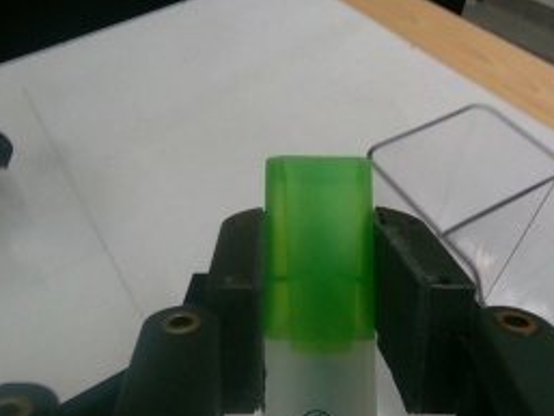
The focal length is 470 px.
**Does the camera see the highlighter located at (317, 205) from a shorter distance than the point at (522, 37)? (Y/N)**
Y

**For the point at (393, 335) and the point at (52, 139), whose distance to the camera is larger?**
the point at (52, 139)

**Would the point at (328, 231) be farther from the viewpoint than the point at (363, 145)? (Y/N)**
N

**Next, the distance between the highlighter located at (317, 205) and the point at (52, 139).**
314 mm

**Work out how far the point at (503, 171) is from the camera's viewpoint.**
309 mm

